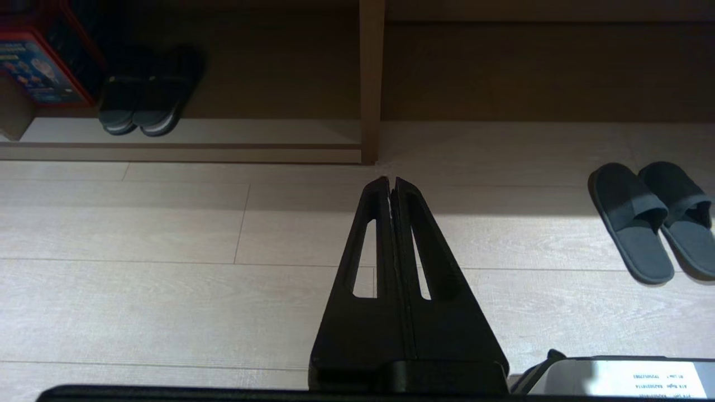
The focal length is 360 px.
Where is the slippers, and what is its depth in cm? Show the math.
Location: (651, 223)
Endpoints: (608, 163), (669, 280)
Span in the image = √((669 − 608)² + (280 − 163)²) = 132 px
Physical span ≈ 26.7 cm
Depth = focal length × physical span / span in the image = 360 × 26.7 / 132 = 72.8 cm
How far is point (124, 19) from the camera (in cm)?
101.0
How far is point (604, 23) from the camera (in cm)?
107.7
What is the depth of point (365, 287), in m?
0.71
